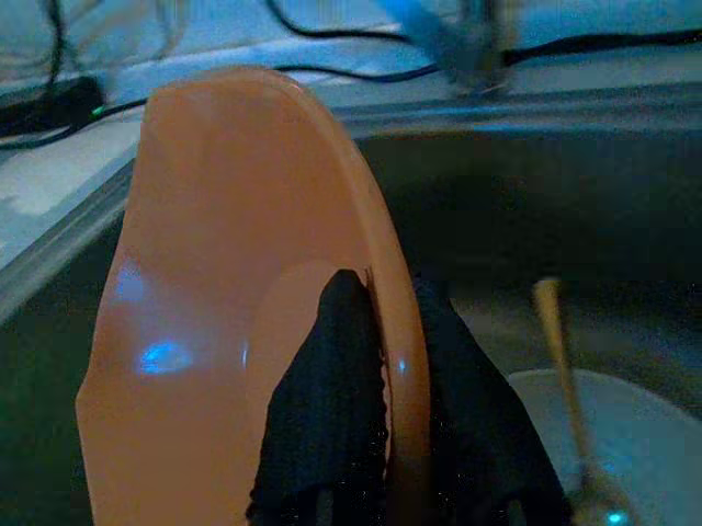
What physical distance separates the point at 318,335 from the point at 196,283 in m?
0.141

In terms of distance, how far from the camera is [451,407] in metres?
0.062

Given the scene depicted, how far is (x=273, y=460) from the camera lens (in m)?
0.060

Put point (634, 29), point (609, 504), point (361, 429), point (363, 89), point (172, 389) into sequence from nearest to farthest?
point (361, 429)
point (172, 389)
point (609, 504)
point (634, 29)
point (363, 89)

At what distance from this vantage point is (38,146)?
1.434 feet

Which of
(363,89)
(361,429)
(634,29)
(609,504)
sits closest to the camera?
(361,429)

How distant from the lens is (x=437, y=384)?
0.066 meters

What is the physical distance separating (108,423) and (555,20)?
0.369m

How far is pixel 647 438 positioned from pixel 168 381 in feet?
0.879

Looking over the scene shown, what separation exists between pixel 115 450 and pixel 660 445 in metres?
0.290

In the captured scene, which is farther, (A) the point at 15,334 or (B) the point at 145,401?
(A) the point at 15,334

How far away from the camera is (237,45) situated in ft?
1.319

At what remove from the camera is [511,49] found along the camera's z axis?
32.3 cm

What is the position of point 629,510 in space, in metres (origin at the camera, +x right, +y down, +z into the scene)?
(0.153, 0.136, 0.238)

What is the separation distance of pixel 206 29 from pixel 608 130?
0.349m

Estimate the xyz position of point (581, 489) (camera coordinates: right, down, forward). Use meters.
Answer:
(0.133, 0.131, 0.250)

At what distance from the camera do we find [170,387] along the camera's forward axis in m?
0.200

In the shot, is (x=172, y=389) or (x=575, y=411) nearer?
(x=172, y=389)

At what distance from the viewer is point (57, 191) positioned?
354mm

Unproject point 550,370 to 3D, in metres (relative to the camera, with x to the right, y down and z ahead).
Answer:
(0.135, 0.074, 0.294)

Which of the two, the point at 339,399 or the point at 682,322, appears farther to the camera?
the point at 682,322

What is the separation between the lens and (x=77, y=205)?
32.8cm

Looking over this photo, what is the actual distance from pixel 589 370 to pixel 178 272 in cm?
26.9
